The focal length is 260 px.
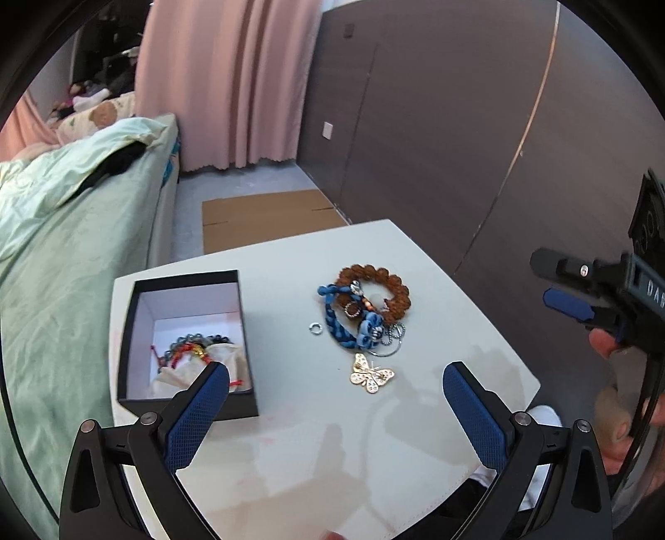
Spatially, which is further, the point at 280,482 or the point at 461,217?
the point at 461,217

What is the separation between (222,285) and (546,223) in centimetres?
64.0

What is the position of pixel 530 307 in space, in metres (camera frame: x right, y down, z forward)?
(0.489, 0.046, 0.501)

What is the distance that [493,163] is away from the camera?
0.507 metres

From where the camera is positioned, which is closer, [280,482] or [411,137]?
[280,482]

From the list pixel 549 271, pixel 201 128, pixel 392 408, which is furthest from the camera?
pixel 201 128

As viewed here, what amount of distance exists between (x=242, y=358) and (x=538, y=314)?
0.648 meters

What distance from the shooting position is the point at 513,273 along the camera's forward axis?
538mm

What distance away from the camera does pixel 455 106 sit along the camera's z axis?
538 mm

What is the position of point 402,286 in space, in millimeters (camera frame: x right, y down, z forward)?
(80, -2, 296)

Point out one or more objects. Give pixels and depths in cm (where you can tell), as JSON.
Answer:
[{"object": "small ring", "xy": [315, 328]}, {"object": "gold butterfly brooch", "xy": [370, 375], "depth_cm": 22.9}, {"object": "brown bead bracelet", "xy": [384, 289]}, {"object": "white table", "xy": [299, 449], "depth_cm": 17.3}, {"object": "green bed", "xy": [62, 266]}, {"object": "black box", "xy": [184, 345], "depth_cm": 20.0}]

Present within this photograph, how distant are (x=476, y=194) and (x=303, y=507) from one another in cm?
73.7

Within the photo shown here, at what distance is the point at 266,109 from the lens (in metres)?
1.214

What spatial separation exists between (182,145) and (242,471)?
64.08 inches

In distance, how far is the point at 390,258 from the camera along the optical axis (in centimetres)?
35.3

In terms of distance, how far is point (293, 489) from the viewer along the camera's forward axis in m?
0.148

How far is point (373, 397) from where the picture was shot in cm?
21.6

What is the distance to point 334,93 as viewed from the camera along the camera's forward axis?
1.038m
